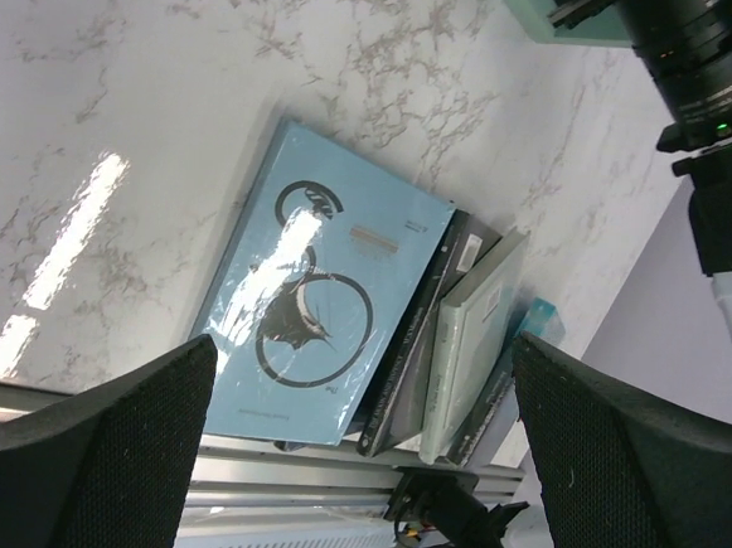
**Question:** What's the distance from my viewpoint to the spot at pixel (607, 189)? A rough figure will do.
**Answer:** Approx. 0.67 metres

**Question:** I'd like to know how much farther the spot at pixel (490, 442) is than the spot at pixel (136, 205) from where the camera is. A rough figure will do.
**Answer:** Approx. 0.34 metres

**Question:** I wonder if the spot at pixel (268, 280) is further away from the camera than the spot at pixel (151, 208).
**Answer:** Yes

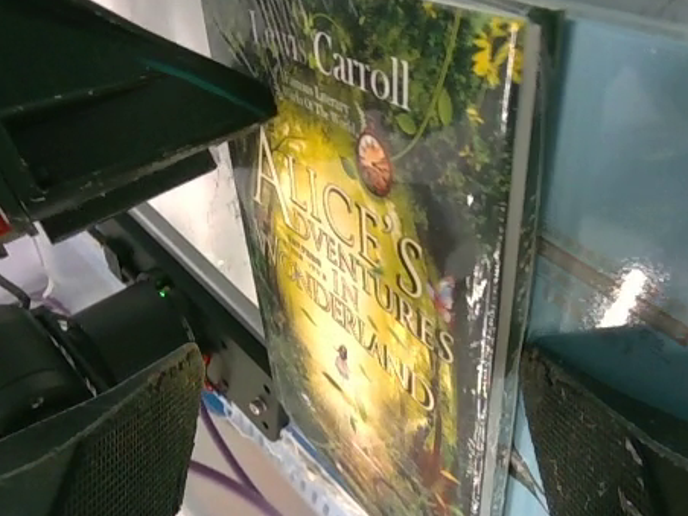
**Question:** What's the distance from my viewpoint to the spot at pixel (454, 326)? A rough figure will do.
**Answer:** Approx. 0.15 metres

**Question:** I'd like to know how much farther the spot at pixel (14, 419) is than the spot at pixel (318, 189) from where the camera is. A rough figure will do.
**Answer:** Approx. 0.10 metres

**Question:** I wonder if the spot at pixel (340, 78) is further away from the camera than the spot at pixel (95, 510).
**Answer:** Yes

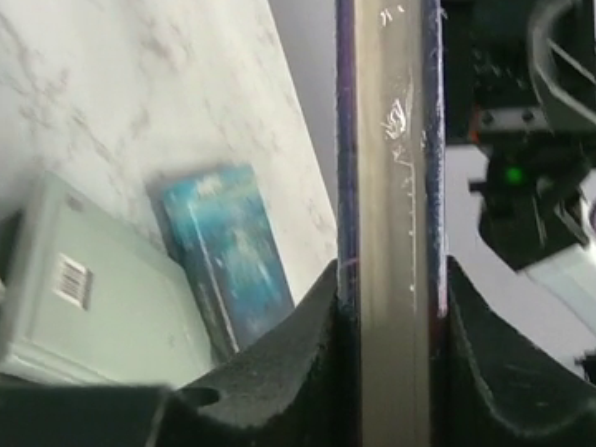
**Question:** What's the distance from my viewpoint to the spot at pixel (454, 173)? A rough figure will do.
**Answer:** Approx. 0.89 metres

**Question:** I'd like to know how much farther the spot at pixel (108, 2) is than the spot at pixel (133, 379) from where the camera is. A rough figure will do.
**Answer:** Approx. 0.13 metres

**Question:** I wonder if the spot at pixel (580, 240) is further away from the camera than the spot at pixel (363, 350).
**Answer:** Yes

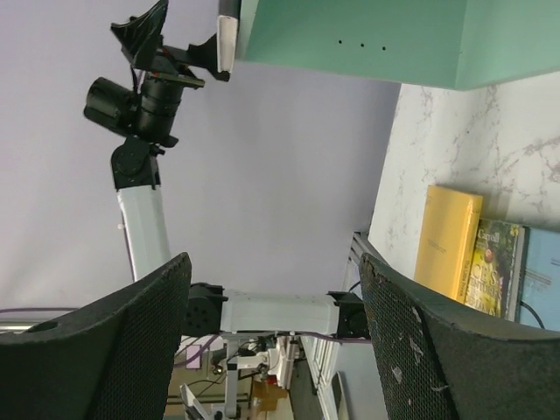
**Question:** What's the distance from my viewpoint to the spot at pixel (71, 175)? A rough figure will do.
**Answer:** Approx. 0.75 metres

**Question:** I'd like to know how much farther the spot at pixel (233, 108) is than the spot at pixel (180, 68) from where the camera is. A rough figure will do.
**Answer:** Approx. 0.26 metres

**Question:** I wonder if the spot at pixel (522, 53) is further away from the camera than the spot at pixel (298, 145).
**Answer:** No

